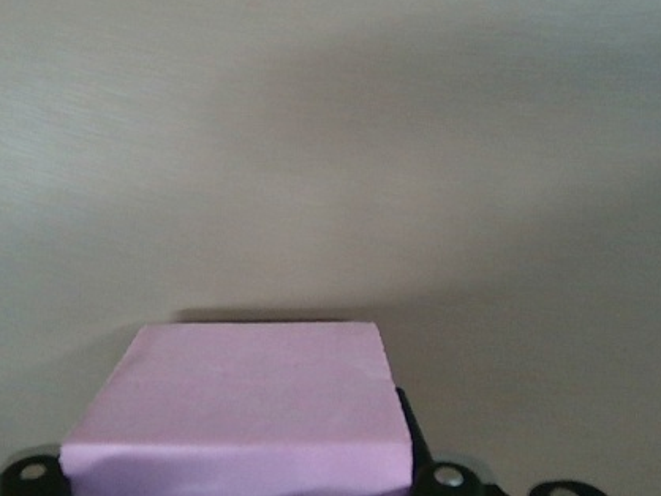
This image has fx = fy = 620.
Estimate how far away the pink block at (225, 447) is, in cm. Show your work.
Actual size: about 6.2 cm
Endpoints: (62, 447), (410, 447)
Size in pixels = 410 - 62 = 348 px
Depth = focal length * actual size / size in pixels = 620 * 6.2 / 348 = 11.0 cm
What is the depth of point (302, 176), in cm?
17.1
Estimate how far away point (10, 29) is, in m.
0.17
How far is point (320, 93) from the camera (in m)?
0.17
